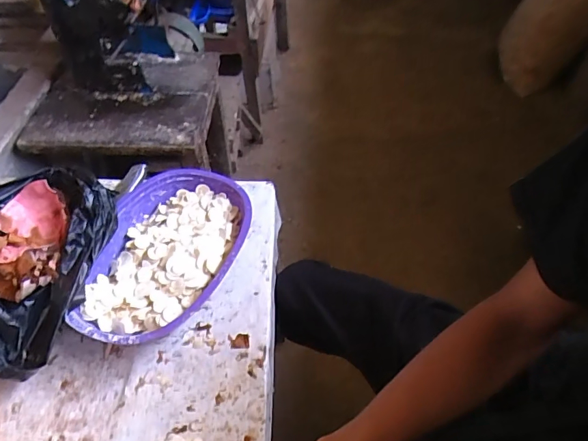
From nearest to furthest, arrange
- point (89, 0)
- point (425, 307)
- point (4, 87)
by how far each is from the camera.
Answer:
point (425, 307) < point (89, 0) < point (4, 87)

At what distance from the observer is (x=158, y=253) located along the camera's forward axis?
0.629 meters

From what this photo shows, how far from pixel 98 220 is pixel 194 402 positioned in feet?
0.939

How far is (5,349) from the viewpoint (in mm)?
515

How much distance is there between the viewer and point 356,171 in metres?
1.722

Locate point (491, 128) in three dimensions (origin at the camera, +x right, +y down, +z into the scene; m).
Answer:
(0.785, -0.365, 1.714)

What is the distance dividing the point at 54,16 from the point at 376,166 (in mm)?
1237

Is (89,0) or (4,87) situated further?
(4,87)

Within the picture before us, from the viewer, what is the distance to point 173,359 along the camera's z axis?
23.02 inches

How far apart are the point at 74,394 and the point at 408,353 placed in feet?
1.442

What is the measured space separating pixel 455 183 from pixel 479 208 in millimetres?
124

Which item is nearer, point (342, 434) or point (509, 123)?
point (342, 434)

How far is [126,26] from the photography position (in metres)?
0.793

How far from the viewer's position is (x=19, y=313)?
571 millimetres

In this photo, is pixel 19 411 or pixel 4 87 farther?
pixel 4 87

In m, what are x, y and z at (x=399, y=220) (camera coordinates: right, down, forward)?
(0.387, -0.001, 1.578)

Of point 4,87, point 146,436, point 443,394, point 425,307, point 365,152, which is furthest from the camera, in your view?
point 365,152

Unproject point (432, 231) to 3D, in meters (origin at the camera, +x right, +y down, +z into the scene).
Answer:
(0.503, 0.038, 1.563)

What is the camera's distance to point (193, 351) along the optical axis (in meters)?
0.589

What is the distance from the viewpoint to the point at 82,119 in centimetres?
93.3

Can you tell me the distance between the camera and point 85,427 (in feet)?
1.745

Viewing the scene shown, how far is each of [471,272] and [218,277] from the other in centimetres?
118.6

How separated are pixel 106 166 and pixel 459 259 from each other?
1183mm
